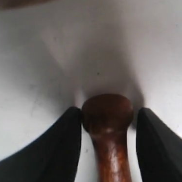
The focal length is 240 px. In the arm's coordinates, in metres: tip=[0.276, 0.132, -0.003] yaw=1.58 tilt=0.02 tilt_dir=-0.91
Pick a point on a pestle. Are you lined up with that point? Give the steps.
Pestle: pixel (109, 112)
Spot straight below the gripper: (107, 133)
Error right in the picture: about 0.001 m
Error up in the picture: about 0.015 m
Picture right, in the arm's axes = (cos(yaw), sin(yaw)) = (cos(1.58), sin(1.58)) = (-0.009, 1.000)
Picture up, in the arm's axes = (-sin(yaw), cos(yaw)) = (-1.000, -0.009)
Move = error right * picture right + error up * picture up = 0.001 * (-0.009, 1.000) + 0.015 * (-1.000, -0.009) = (-0.015, 0.001) m
New position = tip + move = (0.276, 0.132) + (-0.015, 0.001) = (0.261, 0.133) m
Distance to move = sqrt((-0.015)^2 + 0.001^2) = 0.015 m
Lined up (within 0.02 m)? 0.015 < 0.02, so yes
